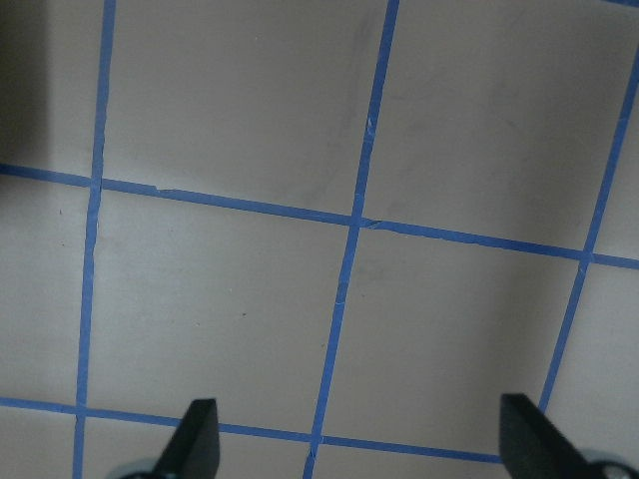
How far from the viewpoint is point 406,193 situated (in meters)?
0.454

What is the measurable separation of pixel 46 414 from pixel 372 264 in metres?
0.375

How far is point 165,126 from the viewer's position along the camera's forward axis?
42.9 cm

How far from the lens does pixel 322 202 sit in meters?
0.451

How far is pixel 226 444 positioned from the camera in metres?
0.502

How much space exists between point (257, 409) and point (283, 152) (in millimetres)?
272

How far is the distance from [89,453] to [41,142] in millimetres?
327

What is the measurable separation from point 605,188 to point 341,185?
0.868ft

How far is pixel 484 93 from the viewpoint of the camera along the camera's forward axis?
1.435ft

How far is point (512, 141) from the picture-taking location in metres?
0.448

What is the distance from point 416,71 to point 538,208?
0.182 meters

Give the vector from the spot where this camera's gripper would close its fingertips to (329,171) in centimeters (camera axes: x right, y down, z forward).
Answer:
(-0.4, -12.3, 28.5)

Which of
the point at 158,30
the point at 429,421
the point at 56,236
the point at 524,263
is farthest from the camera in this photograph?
the point at 429,421

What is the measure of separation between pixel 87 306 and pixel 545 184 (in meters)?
0.470

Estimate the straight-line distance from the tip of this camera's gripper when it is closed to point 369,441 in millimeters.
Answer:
389

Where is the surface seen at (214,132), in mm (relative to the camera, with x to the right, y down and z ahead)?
(-100, -100, 432)

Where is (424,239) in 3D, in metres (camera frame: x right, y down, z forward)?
(0.103, 0.000, 0.465)

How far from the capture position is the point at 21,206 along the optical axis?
43.6 cm

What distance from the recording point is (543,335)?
49.4cm

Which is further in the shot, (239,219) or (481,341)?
(481,341)

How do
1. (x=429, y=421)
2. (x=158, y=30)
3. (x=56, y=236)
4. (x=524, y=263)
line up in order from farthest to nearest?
(x=429, y=421), (x=524, y=263), (x=56, y=236), (x=158, y=30)

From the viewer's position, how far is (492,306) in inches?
19.04

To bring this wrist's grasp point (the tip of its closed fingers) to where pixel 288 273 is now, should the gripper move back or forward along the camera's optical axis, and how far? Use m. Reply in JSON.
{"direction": "forward", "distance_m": 0.305}

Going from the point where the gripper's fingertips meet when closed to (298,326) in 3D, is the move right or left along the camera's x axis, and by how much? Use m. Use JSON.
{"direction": "left", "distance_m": 0.036}

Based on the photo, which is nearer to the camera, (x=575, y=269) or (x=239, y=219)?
(x=239, y=219)

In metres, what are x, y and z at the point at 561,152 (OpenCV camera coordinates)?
(0.234, -0.085, 0.453)

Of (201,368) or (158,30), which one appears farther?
(201,368)
